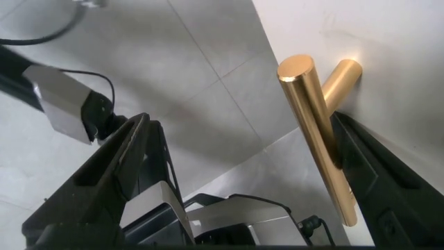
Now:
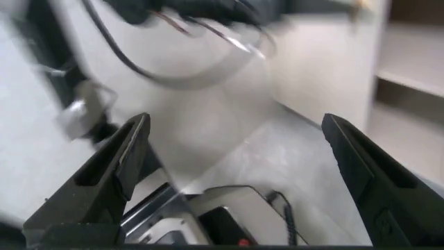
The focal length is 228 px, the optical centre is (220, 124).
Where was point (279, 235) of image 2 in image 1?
out of view
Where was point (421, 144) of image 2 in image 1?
out of view
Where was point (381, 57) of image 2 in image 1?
out of view
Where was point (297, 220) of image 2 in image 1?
out of view
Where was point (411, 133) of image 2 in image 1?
out of view
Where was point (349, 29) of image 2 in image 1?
out of view
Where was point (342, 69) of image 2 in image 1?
out of view
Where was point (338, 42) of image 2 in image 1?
out of view
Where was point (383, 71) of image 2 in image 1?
out of view
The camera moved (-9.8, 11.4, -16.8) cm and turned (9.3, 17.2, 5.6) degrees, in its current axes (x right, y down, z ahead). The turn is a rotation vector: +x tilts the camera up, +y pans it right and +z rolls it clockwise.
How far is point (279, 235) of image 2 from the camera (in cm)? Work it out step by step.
Match in image 1: out of view, so can't triangulate
Depth ~ 56.8 cm
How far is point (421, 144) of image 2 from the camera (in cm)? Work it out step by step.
Match in image 1: out of view, so can't triangulate
Depth ~ 68.3 cm
